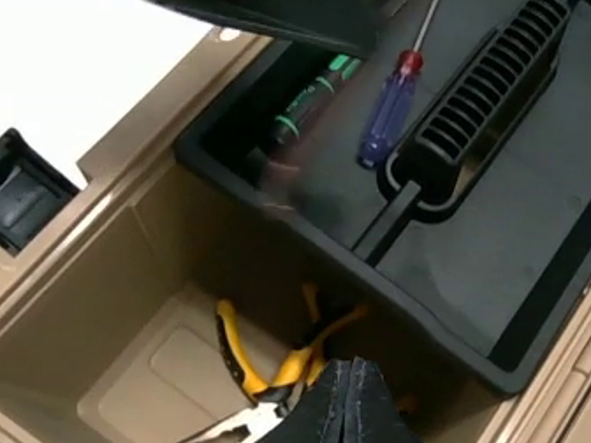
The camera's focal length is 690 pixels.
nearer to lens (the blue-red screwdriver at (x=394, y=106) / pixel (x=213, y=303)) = the blue-red screwdriver at (x=394, y=106)
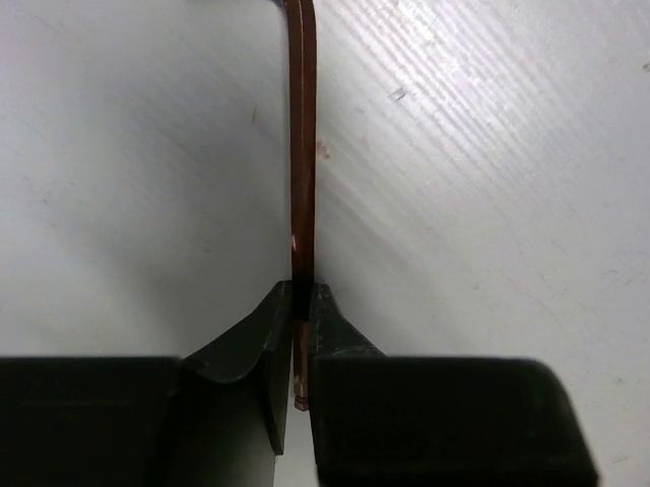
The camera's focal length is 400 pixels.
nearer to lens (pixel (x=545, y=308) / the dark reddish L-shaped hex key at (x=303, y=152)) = the dark reddish L-shaped hex key at (x=303, y=152)
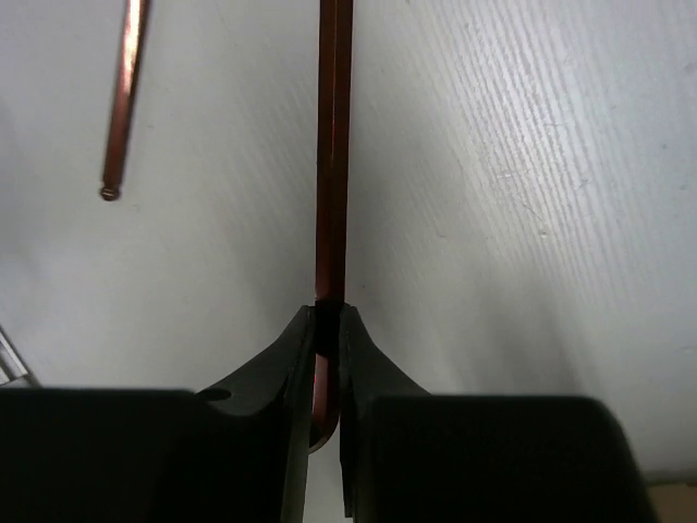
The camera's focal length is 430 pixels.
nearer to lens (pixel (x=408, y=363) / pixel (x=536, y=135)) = pixel (x=536, y=135)
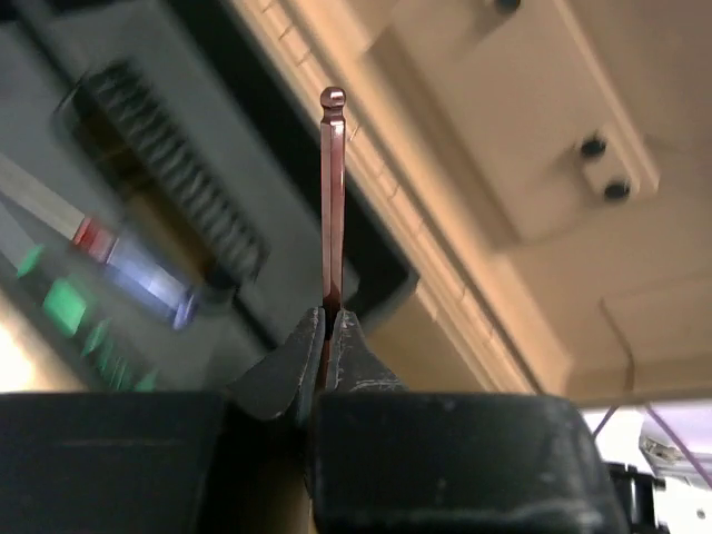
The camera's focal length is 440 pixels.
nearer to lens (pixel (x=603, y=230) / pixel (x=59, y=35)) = pixel (x=59, y=35)
